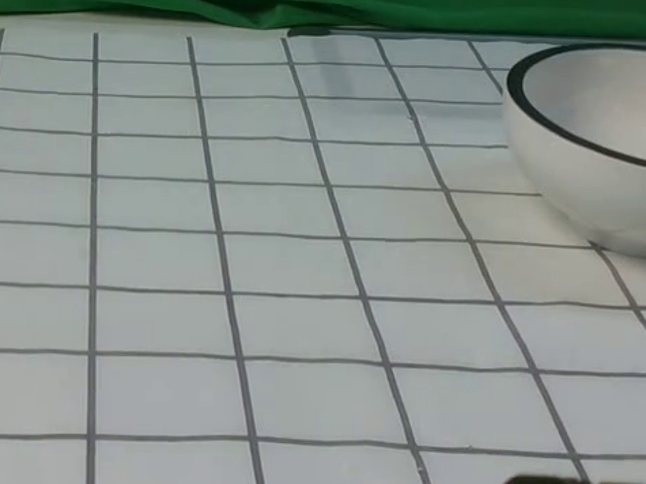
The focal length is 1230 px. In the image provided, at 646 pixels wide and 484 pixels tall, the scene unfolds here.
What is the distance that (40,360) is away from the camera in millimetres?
379

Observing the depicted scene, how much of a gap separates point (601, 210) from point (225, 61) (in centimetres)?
21.6

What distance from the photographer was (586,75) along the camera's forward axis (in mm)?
517

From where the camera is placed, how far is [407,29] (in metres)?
0.655

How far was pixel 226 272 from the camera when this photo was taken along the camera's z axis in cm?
43.8

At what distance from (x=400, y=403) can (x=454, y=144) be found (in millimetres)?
188

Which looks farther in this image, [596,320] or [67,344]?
[596,320]

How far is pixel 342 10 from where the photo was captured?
648 mm

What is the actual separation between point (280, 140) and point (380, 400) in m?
0.174

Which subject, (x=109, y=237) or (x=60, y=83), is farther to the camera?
(x=60, y=83)

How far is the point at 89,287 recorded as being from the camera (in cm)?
41.8

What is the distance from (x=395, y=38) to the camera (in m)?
0.644

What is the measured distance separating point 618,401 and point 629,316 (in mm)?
51

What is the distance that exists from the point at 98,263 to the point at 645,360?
18.7 centimetres

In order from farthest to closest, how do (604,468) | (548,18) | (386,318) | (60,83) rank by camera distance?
(548,18), (60,83), (386,318), (604,468)

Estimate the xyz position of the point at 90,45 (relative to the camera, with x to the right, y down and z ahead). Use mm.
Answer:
(-113, -97, 595)

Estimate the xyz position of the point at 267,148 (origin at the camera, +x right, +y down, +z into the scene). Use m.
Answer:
(-0.024, -0.040, 0.525)

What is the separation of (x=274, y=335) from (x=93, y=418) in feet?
0.246

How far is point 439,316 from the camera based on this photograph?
434mm

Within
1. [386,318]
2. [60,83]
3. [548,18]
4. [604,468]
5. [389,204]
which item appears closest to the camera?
[604,468]

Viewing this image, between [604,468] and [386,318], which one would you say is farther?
[386,318]

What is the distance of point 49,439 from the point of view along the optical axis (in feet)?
1.144

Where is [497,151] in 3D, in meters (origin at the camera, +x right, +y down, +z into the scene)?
(0.074, -0.039, 0.550)
